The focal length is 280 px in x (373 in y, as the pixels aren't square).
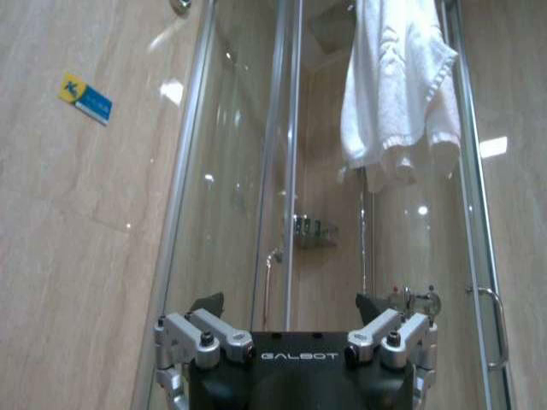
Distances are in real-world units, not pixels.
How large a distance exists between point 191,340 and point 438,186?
1.326 meters

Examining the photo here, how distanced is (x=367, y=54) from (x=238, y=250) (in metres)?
0.497

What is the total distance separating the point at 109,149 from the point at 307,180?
111.4 cm

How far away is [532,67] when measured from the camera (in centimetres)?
112.6

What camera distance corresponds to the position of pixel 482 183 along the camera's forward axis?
32.17 inches

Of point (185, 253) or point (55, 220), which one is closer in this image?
point (55, 220)

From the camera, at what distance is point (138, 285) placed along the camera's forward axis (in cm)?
81.5

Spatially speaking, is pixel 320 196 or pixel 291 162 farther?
pixel 320 196

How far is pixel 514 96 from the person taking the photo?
44.81 inches

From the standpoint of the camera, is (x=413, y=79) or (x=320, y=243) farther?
(x=320, y=243)

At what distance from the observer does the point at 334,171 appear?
5.176 feet

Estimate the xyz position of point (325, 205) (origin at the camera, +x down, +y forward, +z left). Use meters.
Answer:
(-0.012, 1.567, -0.288)

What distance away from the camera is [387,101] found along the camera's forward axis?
1.867 feet

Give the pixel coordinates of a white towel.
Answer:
(397, 93)

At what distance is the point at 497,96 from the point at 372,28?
875mm

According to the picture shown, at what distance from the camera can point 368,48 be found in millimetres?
682

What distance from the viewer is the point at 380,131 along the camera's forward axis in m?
0.564

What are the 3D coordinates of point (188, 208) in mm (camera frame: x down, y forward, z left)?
(1, 899, 278)
